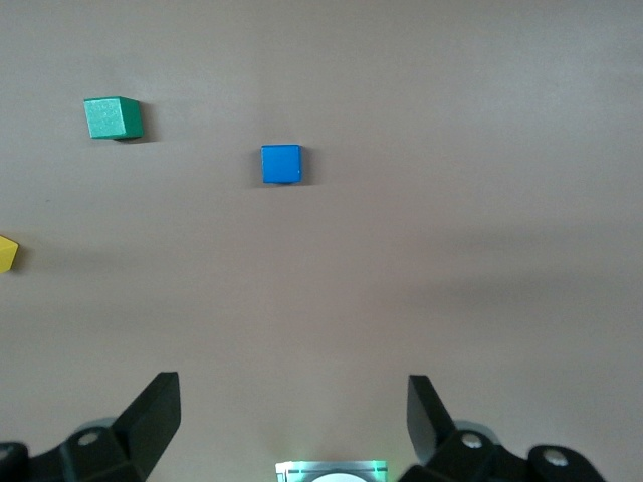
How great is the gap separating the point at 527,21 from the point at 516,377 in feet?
1.722

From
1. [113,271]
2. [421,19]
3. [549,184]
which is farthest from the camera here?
[113,271]

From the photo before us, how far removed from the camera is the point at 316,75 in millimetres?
529

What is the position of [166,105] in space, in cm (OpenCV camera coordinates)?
(-22.0, -19.1, 54.0)

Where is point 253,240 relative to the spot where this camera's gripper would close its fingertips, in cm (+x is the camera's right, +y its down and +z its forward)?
(-9.4, -6.3, 41.7)

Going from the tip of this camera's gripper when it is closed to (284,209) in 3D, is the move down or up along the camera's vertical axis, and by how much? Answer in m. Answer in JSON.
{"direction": "up", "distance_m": 0.108}

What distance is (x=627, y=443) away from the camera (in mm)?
647

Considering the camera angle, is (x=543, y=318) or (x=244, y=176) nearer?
(x=244, y=176)

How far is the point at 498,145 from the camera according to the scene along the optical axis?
1.788ft

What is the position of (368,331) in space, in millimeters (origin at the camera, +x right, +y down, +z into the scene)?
(69, 140, 610)

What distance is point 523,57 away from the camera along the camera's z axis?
1.705 ft

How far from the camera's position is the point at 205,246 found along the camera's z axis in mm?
584

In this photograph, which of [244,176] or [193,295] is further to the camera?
[193,295]

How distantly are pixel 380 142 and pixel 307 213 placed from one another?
5.68 inches

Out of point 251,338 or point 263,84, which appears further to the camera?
point 251,338

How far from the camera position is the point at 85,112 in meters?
0.543

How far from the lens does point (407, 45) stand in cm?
51.9

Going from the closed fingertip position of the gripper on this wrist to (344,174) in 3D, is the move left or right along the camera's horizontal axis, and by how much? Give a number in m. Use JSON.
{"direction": "right", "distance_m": 0.039}

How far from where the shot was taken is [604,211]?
1.846 feet

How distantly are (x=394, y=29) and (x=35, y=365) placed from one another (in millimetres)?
755

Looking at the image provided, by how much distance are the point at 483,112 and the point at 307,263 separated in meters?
0.328

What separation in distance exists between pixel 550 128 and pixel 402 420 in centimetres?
50.4

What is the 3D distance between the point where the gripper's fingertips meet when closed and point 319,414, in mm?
531

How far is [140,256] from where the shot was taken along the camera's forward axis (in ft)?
1.932

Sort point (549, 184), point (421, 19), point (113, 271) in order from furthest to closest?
point (113, 271)
point (549, 184)
point (421, 19)

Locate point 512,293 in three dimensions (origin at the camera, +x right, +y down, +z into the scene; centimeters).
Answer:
(28.9, 7.8, 59.3)

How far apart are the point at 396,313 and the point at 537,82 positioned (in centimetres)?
38.2
